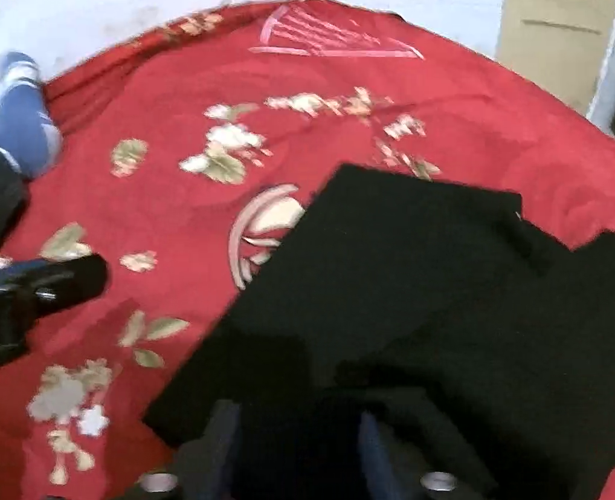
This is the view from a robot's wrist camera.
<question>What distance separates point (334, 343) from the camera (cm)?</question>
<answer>Maybe 17.7 centimeters.</answer>
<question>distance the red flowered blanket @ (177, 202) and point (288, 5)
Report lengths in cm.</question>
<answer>Best guess: 40.8 centimeters.</answer>
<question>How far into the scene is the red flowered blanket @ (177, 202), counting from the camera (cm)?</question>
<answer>Roughly 26.2 centimeters.</answer>
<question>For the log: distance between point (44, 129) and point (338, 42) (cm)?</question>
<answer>36.8 centimeters</answer>
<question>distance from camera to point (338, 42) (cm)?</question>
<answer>Around 43.0 centimeters.</answer>
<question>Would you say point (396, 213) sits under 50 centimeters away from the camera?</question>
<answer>Yep.</answer>
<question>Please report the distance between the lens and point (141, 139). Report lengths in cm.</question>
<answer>I'd say 32.8 centimeters.</answer>
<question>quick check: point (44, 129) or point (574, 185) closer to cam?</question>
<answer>The nearer one is point (574, 185).</answer>
